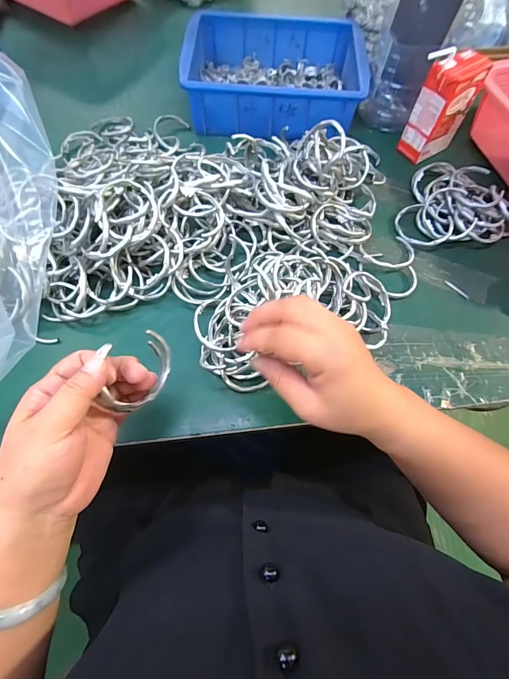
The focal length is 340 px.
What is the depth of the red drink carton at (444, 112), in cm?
43.9
